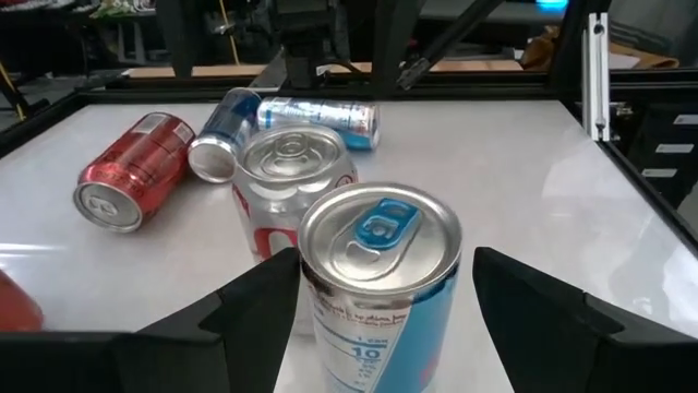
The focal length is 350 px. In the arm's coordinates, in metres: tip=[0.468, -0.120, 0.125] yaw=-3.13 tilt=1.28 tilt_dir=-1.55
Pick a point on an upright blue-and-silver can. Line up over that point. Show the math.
Upright blue-and-silver can: at (375, 277)
Going straight down, the gripper lands at: (384, 261)
Gap right in the picture ≈ -0.004 m
Gap up in the picture ≈ -0.012 m
Picture right, in the arm's axes = (cos(yaw), sin(yaw)) = (cos(-3.13), sin(-3.13)) = (-1.000, -0.012)
Picture up, in the arm's axes = (-sin(yaw), cos(yaw)) = (0.012, -1.000)
Move = gap right · picture right + gap up · picture up = -0.004 · (-1.000, -0.012) + (-0.012) · (0.012, -1.000) = (0.004, 0.012) m
New position = tip + move = (0.468, -0.120) + (0.004, 0.012) = (0.472, -0.108) m
Distance to move = √(0.004² + 0.012²) = 0.013 m
Lined up before the move (within 0.02 m)? 0.013 < 0.02, so yes
